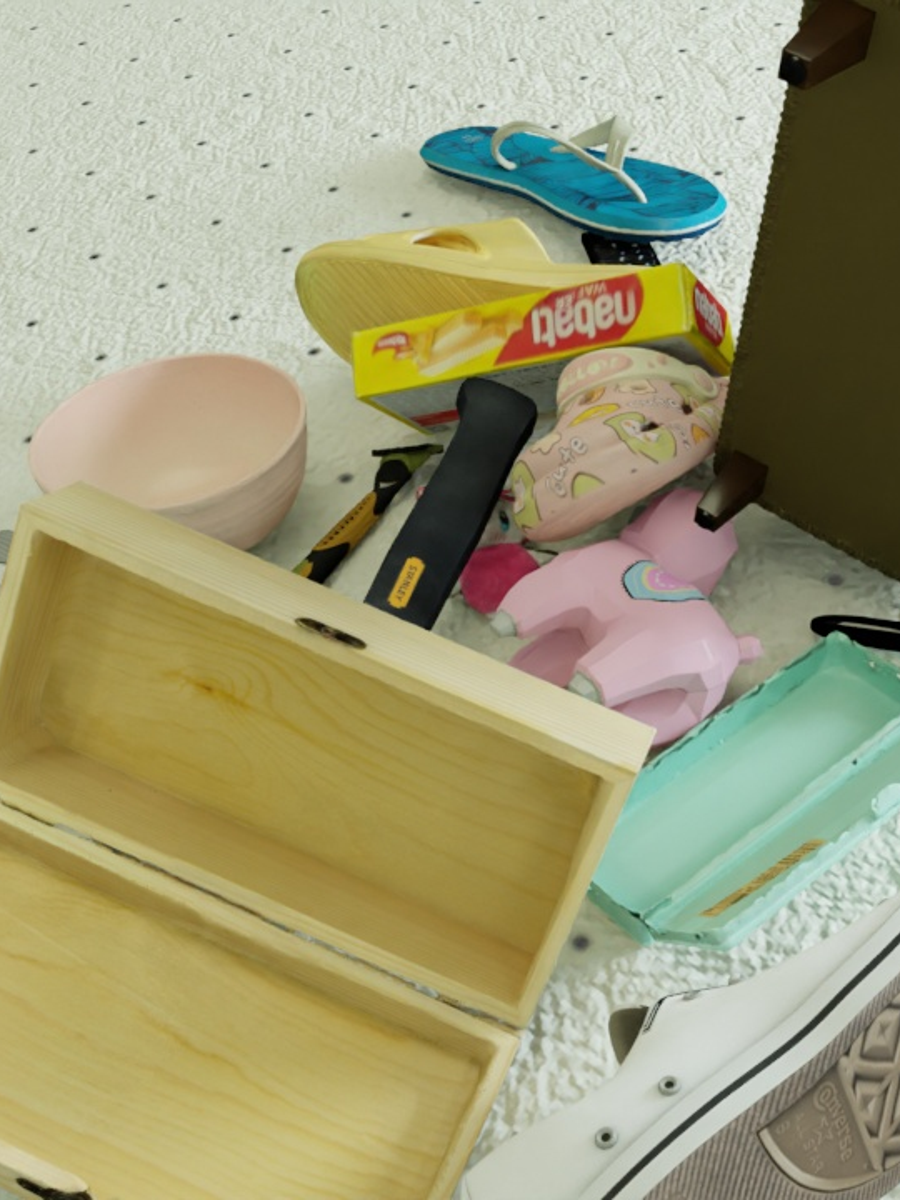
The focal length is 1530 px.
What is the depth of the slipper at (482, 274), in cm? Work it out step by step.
Edge pixels: (337, 355), (623, 265)
Actual size across the line of sight ≈ 18.5 cm
Apparent size = √((623 - 337)² + (355 - 265)²) = 300 px
Depth = focal length × actual size / apparent size = 1530 × 18.5 / 300 = 94.3 cm
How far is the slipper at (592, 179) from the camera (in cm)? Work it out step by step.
Edge pixels: (454, 128), (708, 229)
Actual size across the line of sight ≈ 19.9 cm
Apparent size = √((708 - 454)² + (229 - 128)²) = 273 px
Depth = focal length × actual size / apparent size = 1530 × 19.9 / 273 = 111.5 cm
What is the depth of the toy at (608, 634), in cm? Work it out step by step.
Edge pixels: (512, 665), (737, 539)
Actual size across the line of sight ≈ 12.6 cm
Apparent size = √((737 - 512)² + (665 - 539)²) = 258 px
Depth = focal length × actual size / apparent size = 1530 × 12.6 / 258 = 74.7 cm
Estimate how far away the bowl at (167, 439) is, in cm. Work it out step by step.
Edge pixels: (28, 452), (306, 452)
Actual size across the line of sight ≈ 15.6 cm
Apparent size = 306 - 28 = 278 px
Depth = focal length × actual size / apparent size = 1530 × 15.6 / 278 = 85.9 cm
